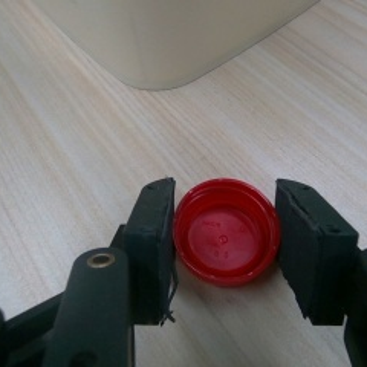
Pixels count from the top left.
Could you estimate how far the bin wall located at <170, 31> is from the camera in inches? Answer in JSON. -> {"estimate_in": 4.8}
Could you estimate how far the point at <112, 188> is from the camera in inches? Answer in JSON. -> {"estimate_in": 4.9}
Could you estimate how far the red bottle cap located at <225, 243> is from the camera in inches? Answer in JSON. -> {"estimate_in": 3.5}
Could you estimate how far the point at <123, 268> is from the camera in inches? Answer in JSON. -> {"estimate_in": 2.6}
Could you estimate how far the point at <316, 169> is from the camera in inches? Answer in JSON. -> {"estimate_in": 4.8}
